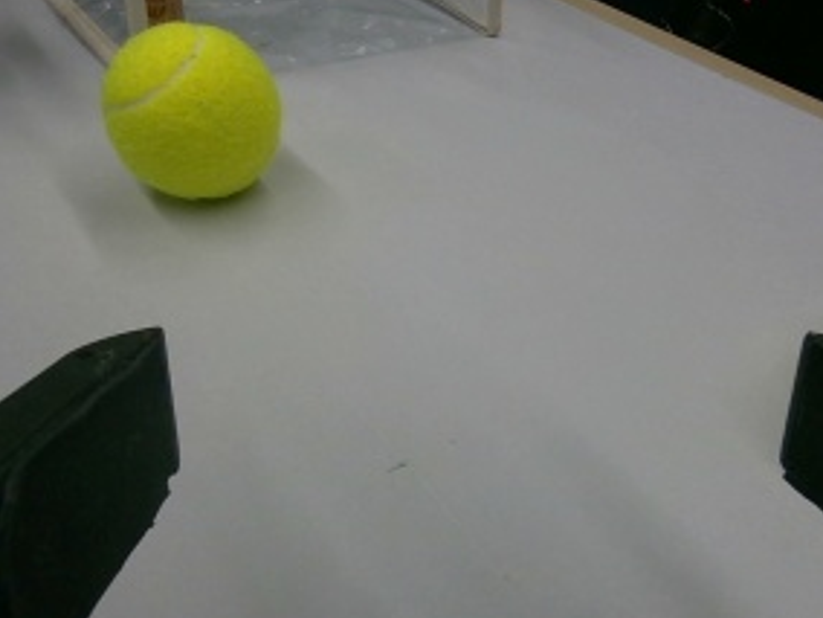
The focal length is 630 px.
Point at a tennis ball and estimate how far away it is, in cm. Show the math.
Position in the image: (189, 88)
Edge pixels: (105, 111), (279, 111)
Size in the image = 279 − 105 = 174 px
True size ≈ 6.1 cm
Distance = focal length × true size / size in the image = 630 × 6.1 / 174 = 22.1 cm
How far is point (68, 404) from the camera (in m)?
0.066
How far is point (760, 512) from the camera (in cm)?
18.8
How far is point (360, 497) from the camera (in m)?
0.177
